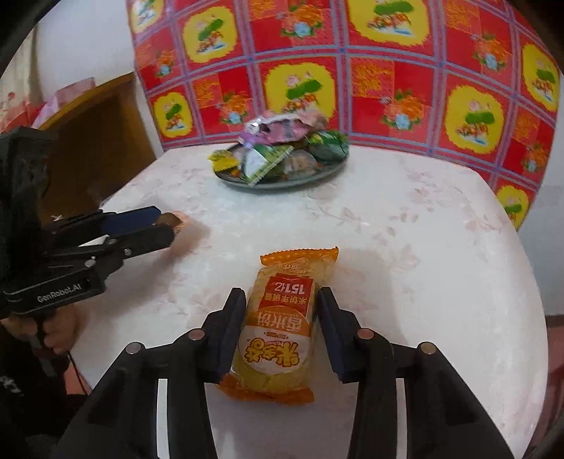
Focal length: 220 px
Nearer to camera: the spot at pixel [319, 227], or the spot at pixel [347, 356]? The spot at pixel [347, 356]
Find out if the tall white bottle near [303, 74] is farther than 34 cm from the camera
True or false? Not found
